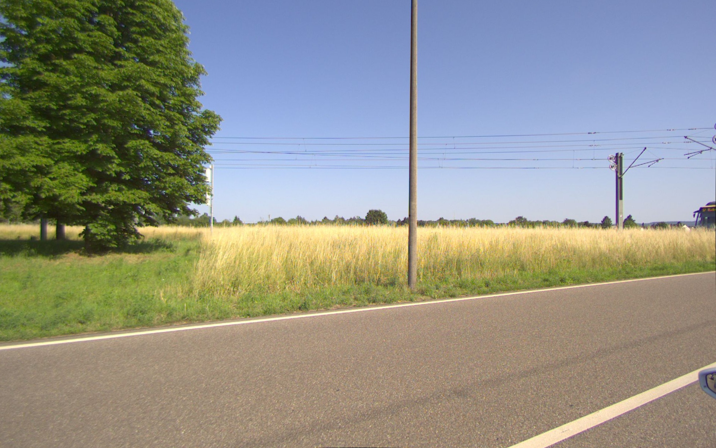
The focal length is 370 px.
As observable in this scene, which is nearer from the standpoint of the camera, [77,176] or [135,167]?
[77,176]

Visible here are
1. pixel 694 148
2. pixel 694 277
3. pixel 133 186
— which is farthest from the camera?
pixel 694 148

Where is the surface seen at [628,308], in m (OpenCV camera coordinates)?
(4.74, 1.39, 6.49)

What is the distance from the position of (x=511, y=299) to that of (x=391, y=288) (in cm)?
253

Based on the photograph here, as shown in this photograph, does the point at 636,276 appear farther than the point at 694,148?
No

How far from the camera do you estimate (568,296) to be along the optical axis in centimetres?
754

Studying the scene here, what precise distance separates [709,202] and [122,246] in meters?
38.8

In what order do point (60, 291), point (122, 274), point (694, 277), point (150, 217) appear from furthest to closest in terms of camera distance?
point (150, 217) → point (694, 277) → point (122, 274) → point (60, 291)

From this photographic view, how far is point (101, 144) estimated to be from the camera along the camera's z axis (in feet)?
34.1

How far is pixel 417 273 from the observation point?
32.4 ft

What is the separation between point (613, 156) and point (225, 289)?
33361 mm

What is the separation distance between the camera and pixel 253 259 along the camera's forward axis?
31.1ft

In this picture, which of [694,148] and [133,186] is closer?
[133,186]

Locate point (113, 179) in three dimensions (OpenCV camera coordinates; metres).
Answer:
(-7.93, -1.44, 11.76)

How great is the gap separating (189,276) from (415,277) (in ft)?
18.2

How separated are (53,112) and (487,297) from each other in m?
13.8

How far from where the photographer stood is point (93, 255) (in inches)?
463

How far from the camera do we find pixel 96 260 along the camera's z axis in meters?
10.8

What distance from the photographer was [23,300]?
21.0ft

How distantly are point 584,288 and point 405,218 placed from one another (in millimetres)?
4423

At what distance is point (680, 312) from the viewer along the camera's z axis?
6.26m

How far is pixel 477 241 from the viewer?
11.8m

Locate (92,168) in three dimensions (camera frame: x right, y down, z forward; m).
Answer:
(-8.68, -1.82, 11.88)
